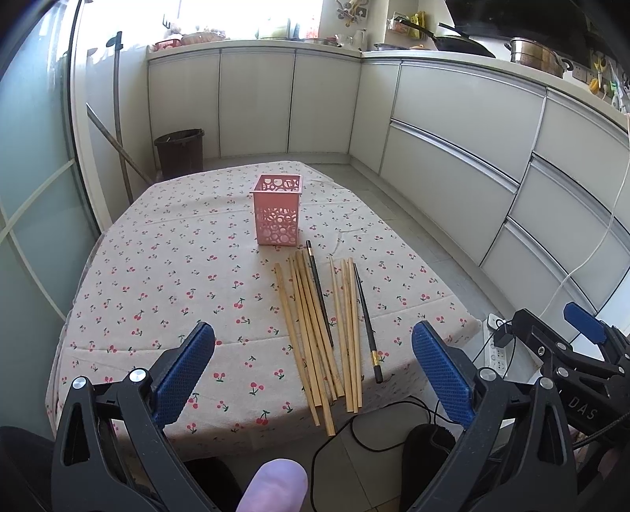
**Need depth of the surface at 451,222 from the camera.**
It's 0.818 m away.

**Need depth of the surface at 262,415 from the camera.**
It's 0.204 m away.

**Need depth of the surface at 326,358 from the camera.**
It's 0.260 m away.

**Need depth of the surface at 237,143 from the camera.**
It's 1.230 m away.

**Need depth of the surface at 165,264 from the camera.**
It's 0.348 m away.

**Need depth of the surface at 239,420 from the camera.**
It's 0.196 m away.

